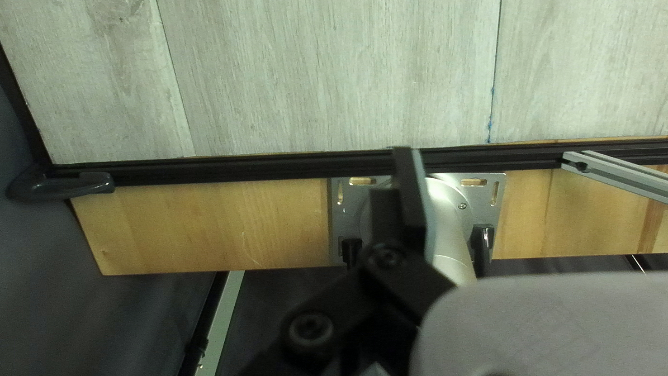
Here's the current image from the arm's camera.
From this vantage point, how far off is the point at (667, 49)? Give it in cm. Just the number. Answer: 43.1
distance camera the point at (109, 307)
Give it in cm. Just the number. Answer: 62.4
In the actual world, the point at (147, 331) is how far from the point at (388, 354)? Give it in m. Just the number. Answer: 0.650
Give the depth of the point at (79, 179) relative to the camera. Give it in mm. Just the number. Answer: 519
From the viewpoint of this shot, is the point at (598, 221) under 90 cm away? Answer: Yes.
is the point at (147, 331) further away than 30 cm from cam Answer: Yes.
